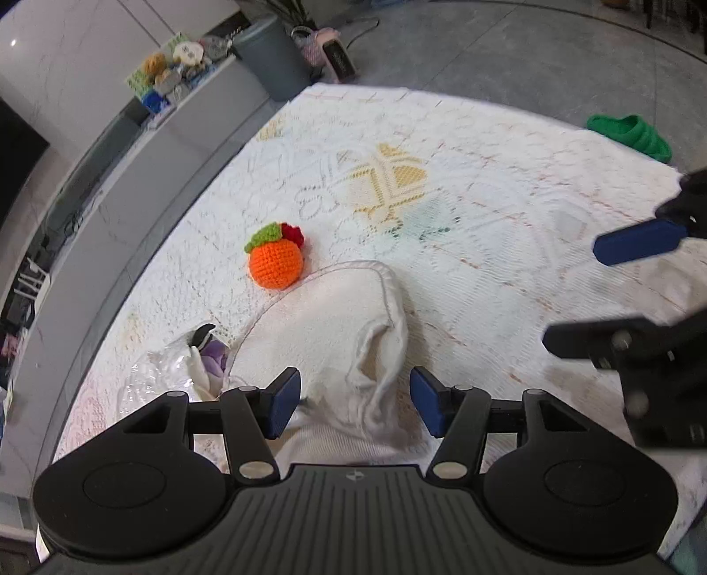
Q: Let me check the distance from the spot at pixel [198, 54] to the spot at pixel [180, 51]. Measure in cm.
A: ~9.5 cm
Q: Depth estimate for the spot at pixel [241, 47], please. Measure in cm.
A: ~102.6 cm
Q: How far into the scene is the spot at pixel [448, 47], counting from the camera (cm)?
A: ~103.6 cm
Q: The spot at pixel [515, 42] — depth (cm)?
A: ~91.7 cm
